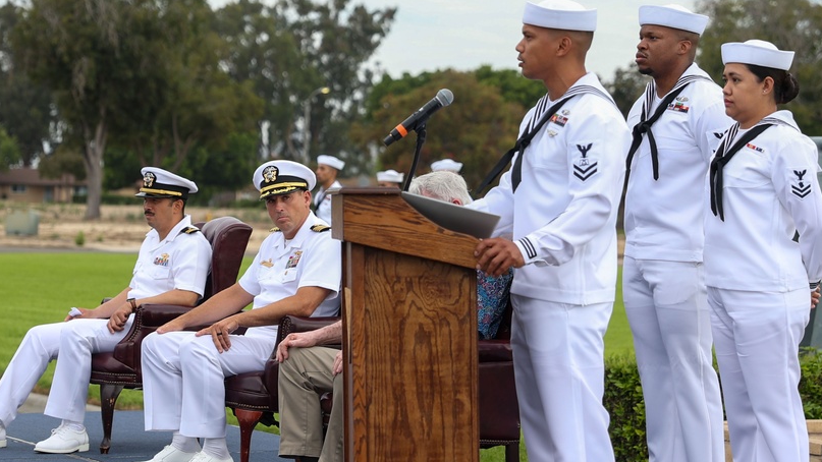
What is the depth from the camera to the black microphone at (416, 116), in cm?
898.4
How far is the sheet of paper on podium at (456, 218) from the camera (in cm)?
823.4
